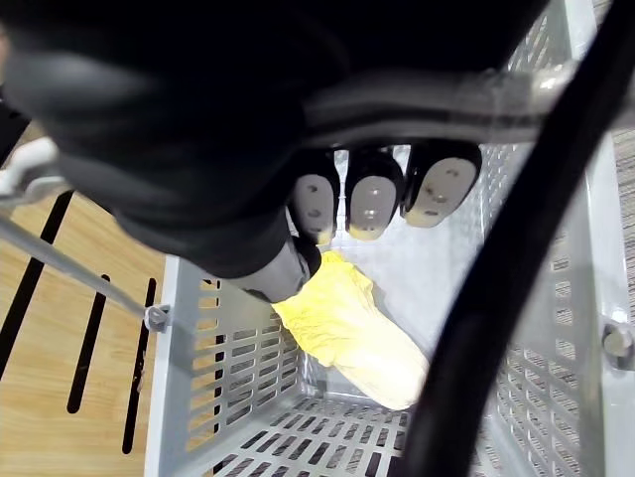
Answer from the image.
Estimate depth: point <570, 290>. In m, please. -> Approximately 0.137 metres
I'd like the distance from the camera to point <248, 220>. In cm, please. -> Approximately 6.8 centimetres
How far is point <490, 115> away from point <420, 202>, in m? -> Approximately 0.032 metres
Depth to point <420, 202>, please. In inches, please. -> Approximately 3.7 inches
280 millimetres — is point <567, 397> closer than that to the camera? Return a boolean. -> True
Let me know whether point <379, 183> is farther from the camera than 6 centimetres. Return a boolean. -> True
